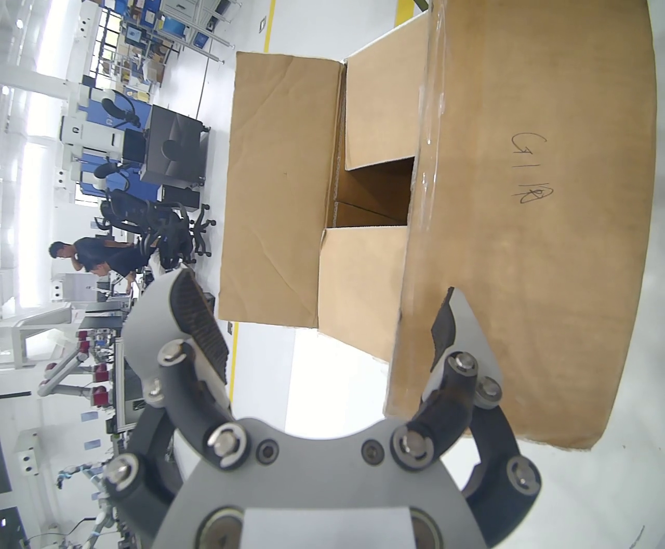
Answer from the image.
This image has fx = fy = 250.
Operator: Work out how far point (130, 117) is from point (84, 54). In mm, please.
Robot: Around 3212 mm, point to point.
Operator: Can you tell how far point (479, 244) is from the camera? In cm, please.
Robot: The depth is 14.2 cm.
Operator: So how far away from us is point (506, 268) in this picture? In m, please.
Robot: Approximately 0.137 m.
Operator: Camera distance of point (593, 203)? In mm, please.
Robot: It's about 119 mm away.
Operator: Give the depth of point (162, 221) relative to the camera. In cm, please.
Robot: That's 271.2 cm.
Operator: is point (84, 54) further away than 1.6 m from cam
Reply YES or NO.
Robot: YES
